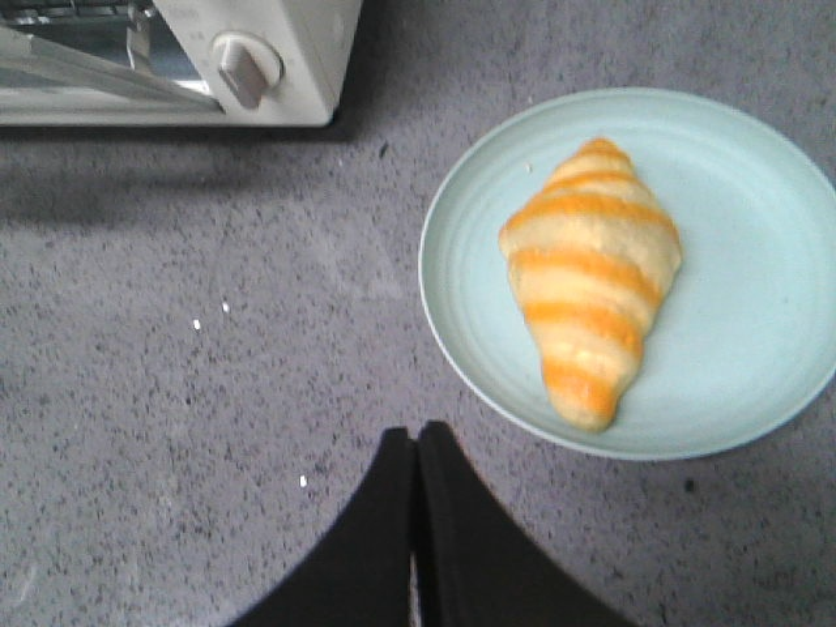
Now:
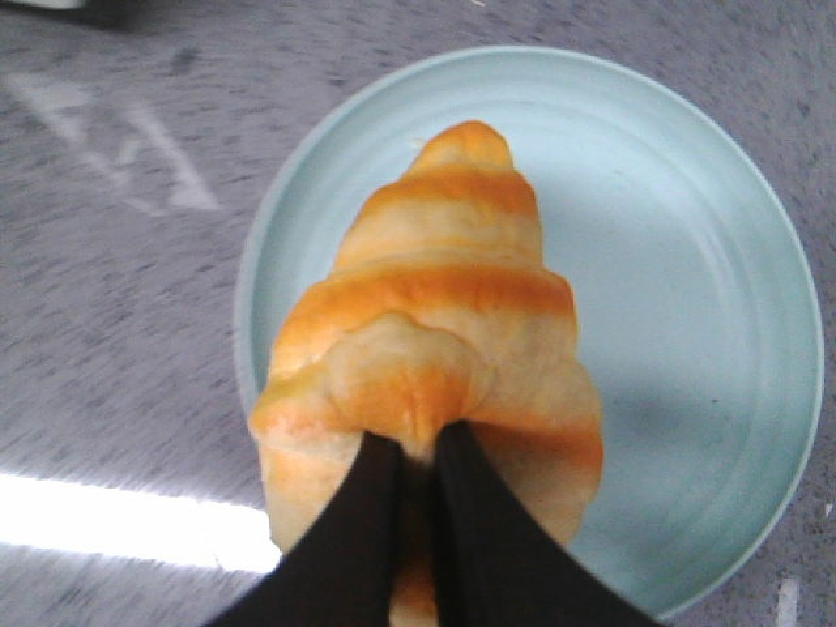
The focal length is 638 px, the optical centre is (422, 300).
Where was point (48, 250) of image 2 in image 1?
[312, 260]
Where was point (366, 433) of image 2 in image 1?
moved
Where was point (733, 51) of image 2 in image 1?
[754, 78]
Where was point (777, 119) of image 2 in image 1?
[800, 113]
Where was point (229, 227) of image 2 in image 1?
[414, 235]
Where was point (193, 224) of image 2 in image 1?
[393, 235]
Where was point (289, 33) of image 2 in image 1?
[443, 125]
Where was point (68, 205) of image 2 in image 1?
[322, 235]
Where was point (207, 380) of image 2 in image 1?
[406, 323]
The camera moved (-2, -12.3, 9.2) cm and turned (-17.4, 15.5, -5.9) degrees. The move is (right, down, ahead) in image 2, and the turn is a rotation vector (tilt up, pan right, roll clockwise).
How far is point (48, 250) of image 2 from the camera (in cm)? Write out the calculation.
Same point in image 1: (312, 260)
Lens distortion: small
Without the rotation = (312, 260) rotated by (17.4, -15.5, 5.9) degrees = (120, 17)
Parallax in y = 17 - 250 = -233 px
Pixels from centre = 17 - 300 = -283 px
Depth = (focal length * move down - pixels from centre * move ahead) / parallax = (638 * (-12.3) - (-283) * 9.2) / (-233) = (-7847.4 - (-2603.6)) / (-233) = -5243.8 / (-233) = 22.5 cm
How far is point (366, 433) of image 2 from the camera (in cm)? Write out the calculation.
Same point in image 1: it moved, so can't triangulate
Estimated depth ~ 11.0 cm
